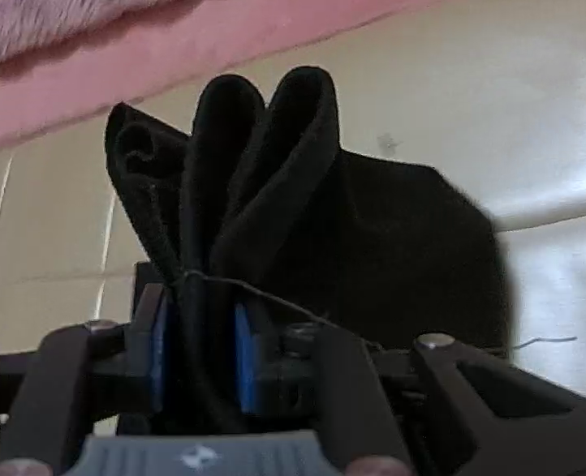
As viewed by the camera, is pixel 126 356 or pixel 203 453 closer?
pixel 203 453

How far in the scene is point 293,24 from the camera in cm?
45.0

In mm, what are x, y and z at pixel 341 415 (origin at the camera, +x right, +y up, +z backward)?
(6, -22, -75)

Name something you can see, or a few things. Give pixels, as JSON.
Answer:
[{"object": "black pants", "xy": [290, 194]}]

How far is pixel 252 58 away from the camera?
0.47m

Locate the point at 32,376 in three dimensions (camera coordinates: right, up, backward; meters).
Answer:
(-0.036, -0.020, -0.078)

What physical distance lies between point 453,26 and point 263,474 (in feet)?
1.21

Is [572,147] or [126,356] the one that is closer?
[126,356]

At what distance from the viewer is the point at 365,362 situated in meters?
0.09

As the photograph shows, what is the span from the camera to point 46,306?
1.712ft

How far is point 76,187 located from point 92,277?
10.2 centimetres

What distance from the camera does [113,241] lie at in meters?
0.50

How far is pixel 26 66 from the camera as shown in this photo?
0.60 meters

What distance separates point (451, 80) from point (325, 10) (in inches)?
4.98

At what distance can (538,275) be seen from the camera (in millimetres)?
306

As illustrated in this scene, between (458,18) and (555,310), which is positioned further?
(458,18)

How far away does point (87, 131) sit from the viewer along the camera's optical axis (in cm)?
56.7
